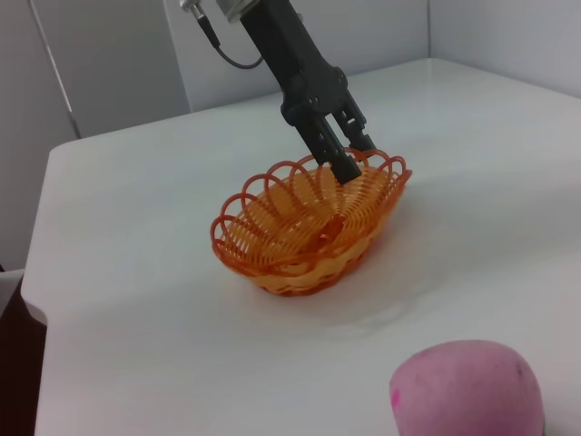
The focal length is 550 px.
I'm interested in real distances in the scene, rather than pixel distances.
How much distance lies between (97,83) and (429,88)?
632mm

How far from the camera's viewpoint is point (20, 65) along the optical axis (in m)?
1.00

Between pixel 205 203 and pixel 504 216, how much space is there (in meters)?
0.26

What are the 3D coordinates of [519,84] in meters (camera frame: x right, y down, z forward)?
(0.272, -0.164, 0.675)

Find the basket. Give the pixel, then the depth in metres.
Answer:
[309, 222], 0.418 metres

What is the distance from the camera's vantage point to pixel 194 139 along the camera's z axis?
0.69 meters

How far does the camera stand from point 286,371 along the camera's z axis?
1.002 ft

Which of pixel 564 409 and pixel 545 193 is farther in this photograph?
pixel 545 193

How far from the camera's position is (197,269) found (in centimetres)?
41.6

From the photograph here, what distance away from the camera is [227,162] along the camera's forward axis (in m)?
0.60

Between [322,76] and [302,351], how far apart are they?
191 millimetres

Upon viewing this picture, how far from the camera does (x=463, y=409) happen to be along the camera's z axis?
20.9 cm

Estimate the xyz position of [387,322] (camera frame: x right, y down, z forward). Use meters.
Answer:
(0.054, 0.062, 0.328)

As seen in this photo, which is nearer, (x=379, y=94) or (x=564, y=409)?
(x=564, y=409)

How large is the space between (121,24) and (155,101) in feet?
0.49

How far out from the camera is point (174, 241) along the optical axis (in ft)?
1.51

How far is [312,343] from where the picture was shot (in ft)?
1.06

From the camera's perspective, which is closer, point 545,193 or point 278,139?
point 545,193
